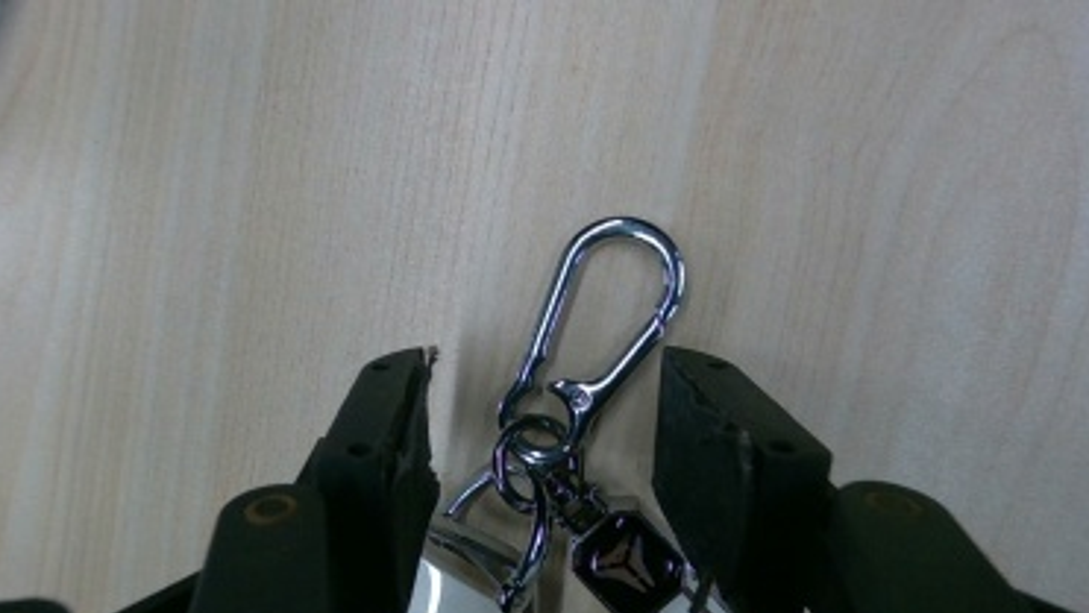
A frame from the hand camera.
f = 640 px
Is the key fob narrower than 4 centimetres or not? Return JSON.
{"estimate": true}
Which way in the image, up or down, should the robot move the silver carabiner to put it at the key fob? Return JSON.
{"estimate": "down"}
